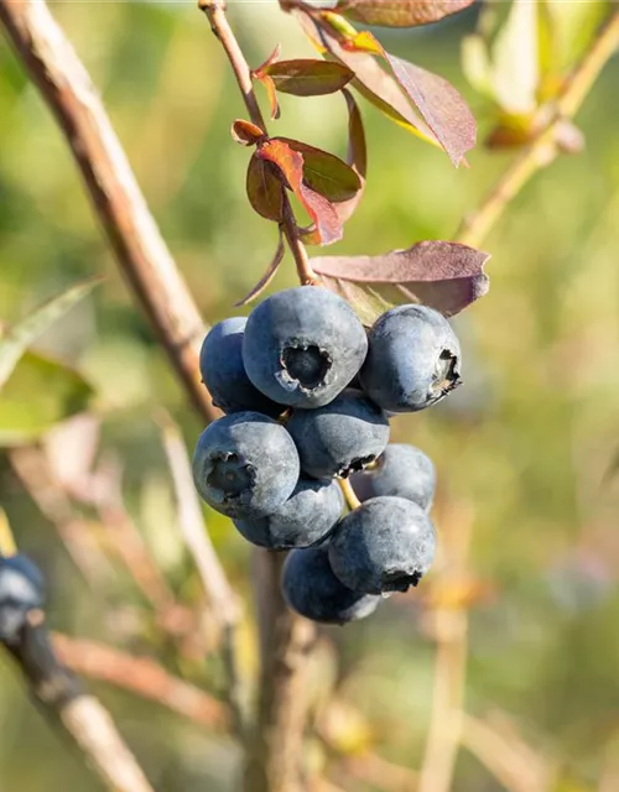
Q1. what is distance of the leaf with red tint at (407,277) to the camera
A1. ~194 millimeters

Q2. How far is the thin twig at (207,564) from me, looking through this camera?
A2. ~292 millimeters

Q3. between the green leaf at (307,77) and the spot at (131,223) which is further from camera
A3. the spot at (131,223)

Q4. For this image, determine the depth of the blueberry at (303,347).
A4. ~180 millimeters

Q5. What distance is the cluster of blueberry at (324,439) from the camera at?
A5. ~187 millimeters

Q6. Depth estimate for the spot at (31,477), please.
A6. ~366 millimeters

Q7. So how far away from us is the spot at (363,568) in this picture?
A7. ~195 millimeters

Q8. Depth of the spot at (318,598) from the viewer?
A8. ~209 millimeters

